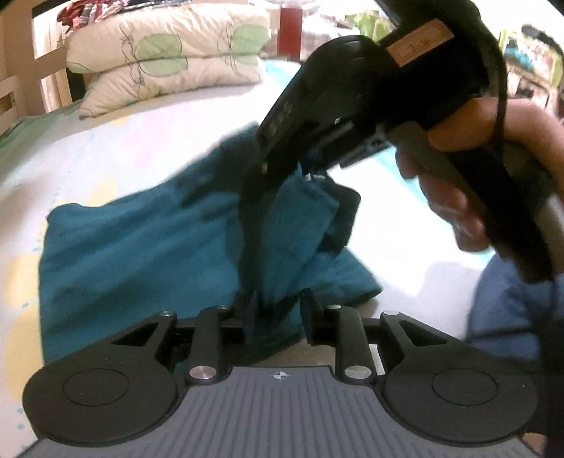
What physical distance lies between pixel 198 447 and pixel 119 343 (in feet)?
0.16

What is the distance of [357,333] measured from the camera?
78 millimetres

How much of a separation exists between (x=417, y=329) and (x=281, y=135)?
0.10 meters

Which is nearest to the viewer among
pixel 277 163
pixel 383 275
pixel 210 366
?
pixel 210 366

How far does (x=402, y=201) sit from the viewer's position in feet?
0.98

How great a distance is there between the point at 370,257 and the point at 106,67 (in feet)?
2.47

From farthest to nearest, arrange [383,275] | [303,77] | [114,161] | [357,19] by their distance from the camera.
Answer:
[357,19] → [114,161] → [383,275] → [303,77]

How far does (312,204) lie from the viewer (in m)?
0.15

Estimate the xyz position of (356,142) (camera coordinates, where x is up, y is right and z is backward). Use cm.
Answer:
(5.2, 4.3, -13.8)

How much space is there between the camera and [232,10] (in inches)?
19.43

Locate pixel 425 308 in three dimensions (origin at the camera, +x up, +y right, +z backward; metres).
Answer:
(-0.065, 0.125, -0.194)

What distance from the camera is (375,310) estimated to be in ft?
0.63

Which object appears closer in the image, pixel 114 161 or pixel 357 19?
pixel 114 161

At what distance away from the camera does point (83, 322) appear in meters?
0.14

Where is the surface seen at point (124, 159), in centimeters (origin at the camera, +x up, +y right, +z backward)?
(11.7, -24.7, -35.1)

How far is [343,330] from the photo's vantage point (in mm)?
80

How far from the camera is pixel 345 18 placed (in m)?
1.26

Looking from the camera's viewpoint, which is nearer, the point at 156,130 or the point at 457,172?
the point at 457,172

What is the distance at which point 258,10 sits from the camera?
0.51 metres

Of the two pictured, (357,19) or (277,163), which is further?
(357,19)

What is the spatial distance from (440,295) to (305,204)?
0.519 feet

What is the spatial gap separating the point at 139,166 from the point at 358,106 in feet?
1.09

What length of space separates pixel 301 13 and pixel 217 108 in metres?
0.83
